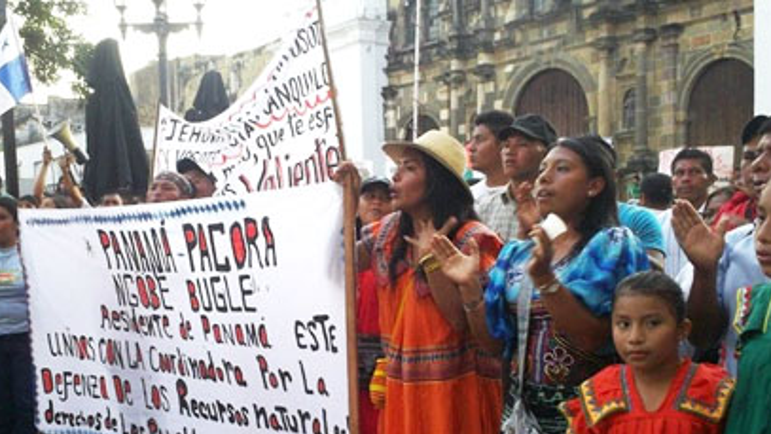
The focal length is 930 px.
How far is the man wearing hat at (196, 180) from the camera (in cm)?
632.4
